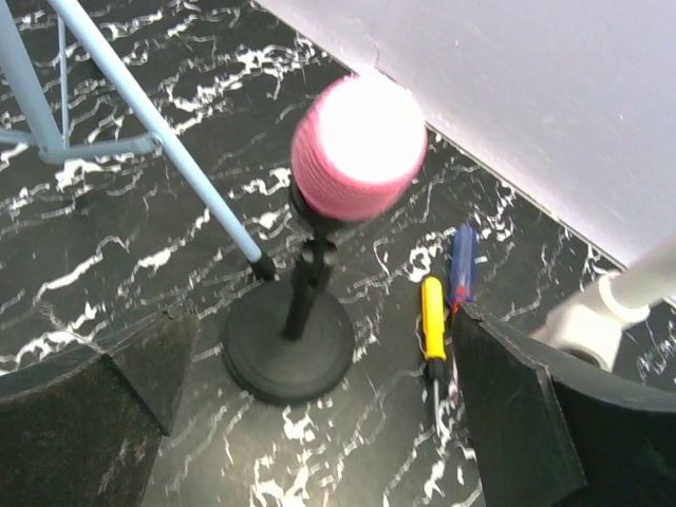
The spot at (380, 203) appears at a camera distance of 16cm.
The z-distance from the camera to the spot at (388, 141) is 14cm.
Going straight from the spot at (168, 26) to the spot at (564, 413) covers 63cm.
